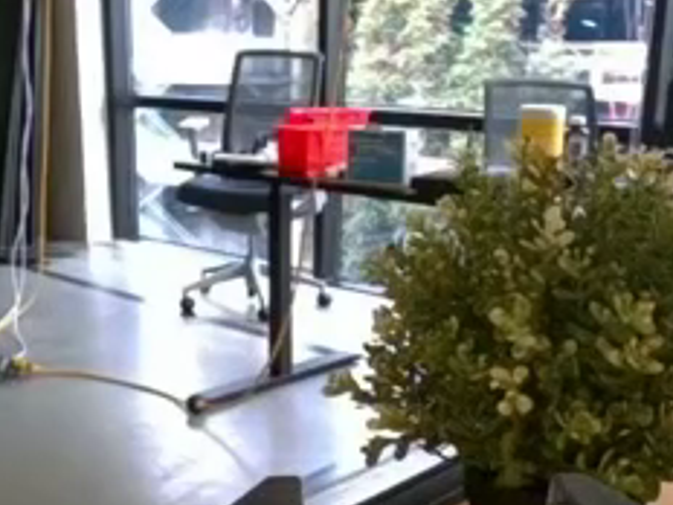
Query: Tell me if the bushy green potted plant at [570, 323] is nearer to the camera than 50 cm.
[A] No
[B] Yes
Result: [B]
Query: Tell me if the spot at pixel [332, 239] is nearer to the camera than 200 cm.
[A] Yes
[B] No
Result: [B]
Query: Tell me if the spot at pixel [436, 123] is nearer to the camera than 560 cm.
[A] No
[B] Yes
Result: [B]
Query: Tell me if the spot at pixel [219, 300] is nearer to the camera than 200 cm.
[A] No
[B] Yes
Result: [A]
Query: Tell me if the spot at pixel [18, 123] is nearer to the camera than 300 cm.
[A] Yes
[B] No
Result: [B]
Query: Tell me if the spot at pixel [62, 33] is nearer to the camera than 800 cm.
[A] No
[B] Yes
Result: [B]
